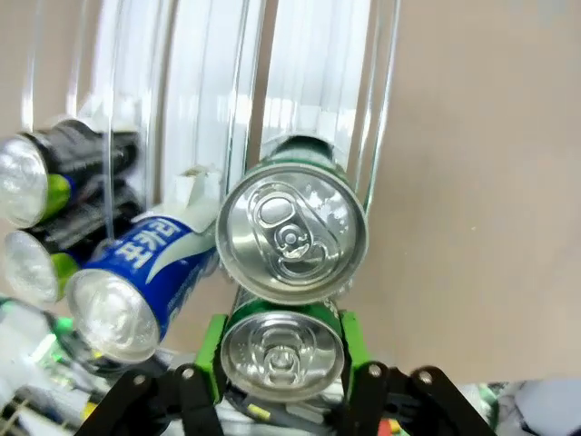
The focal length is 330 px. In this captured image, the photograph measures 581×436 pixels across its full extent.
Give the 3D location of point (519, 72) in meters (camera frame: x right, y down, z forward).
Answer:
(0.185, -0.126, 0.202)

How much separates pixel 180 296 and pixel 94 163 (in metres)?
0.098

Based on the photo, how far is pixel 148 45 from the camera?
0.212 metres

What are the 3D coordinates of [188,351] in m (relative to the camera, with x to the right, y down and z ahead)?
(-0.107, 0.129, 0.316)

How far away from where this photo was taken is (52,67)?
22.5cm

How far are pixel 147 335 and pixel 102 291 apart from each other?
2.8cm

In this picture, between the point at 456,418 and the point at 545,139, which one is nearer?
the point at 456,418

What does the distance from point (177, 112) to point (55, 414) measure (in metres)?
0.924

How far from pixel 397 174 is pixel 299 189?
156 millimetres

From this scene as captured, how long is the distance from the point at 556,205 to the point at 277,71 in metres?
0.271

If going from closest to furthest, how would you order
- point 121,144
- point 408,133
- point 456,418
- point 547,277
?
point 456,418 → point 121,144 → point 408,133 → point 547,277

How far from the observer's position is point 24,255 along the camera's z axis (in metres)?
0.146

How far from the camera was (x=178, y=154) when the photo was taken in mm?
238

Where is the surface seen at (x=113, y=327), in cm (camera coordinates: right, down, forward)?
(-8.2, 4.6, 13.3)

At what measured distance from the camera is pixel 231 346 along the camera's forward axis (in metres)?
0.115

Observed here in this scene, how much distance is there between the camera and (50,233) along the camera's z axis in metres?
0.152

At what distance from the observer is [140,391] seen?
0.280 feet

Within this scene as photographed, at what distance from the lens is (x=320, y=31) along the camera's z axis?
0.204 metres

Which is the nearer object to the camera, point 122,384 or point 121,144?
point 122,384

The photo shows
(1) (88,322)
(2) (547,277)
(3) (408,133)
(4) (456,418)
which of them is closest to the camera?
(4) (456,418)

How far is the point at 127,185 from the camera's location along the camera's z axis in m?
0.237

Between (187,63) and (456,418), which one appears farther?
(187,63)

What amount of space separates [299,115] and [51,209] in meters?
0.171
